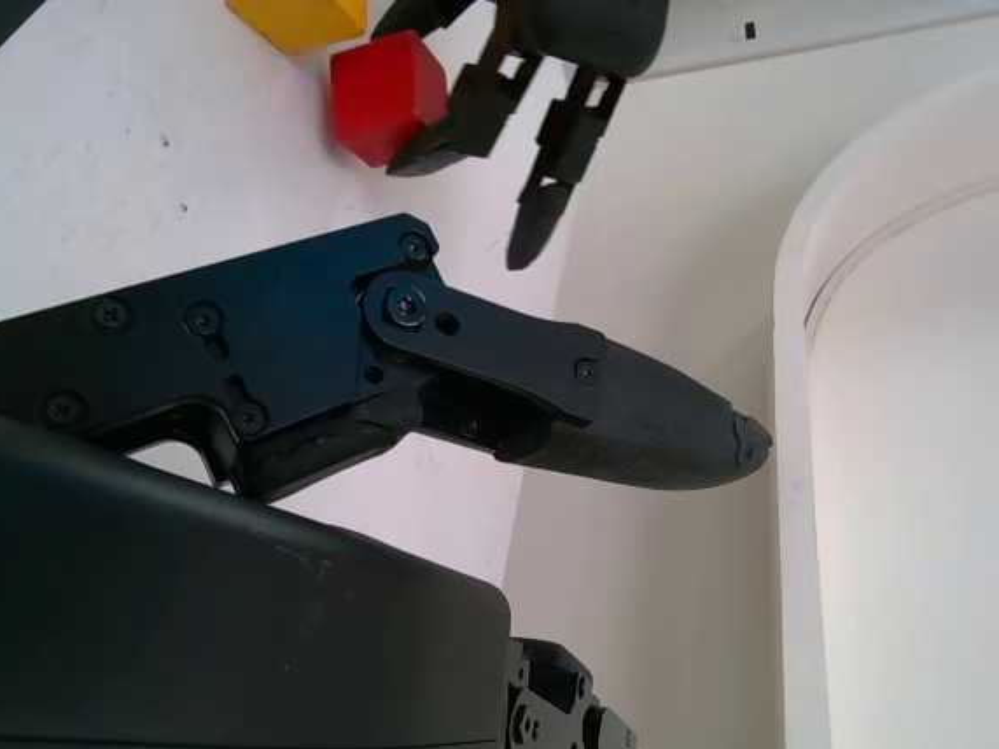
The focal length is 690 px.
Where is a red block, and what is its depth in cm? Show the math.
Pixel: (387, 83)
Opposite edges: (332, 119), (444, 80)
Apparent size = sqrt((444 - 332)^2 + (119 - 80)^2) = 119 px
Actual size ≈ 6.5 cm
Depth = focal length * actual size / apparent size = 690 * 6.5 / 119 = 37.7 cm
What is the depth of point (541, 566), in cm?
87.3
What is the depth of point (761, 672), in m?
0.748
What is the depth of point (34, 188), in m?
0.233
